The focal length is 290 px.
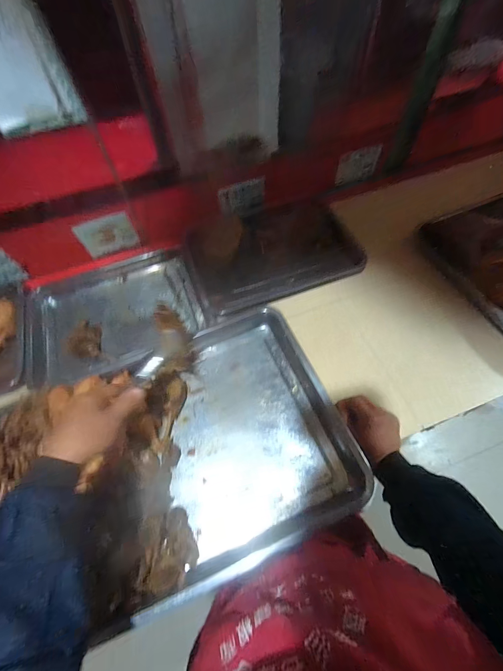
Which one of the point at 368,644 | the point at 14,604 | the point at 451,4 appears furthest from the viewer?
the point at 451,4

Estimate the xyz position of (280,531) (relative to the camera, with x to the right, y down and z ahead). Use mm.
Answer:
(45, 301, 451)

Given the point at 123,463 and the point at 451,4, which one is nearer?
the point at 123,463

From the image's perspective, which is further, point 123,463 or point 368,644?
point 123,463

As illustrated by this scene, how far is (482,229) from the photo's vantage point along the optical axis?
63.3 cm

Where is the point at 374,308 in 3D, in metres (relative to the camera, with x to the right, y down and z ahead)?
(0.266, -0.059, 0.639)

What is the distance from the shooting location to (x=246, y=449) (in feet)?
1.718

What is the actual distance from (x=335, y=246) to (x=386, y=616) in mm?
633

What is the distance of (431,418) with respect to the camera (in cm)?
53.9

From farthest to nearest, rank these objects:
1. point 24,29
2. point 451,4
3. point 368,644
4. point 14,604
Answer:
point 451,4
point 24,29
point 14,604
point 368,644

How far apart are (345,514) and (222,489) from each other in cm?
19.7

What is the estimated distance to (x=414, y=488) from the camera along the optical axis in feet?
1.407

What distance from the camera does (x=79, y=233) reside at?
0.689 meters

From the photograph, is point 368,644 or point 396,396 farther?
point 396,396

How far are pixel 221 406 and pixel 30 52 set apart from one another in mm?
624

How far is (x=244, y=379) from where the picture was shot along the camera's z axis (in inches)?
23.06

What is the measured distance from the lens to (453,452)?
132.5 centimetres

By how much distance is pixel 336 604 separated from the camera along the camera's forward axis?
276 mm

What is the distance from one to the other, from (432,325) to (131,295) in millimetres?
680

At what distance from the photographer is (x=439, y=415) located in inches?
21.32

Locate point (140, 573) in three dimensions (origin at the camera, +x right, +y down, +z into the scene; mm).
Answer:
(-155, 332, 410)

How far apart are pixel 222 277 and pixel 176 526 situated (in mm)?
502

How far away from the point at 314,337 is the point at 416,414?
23.6 centimetres
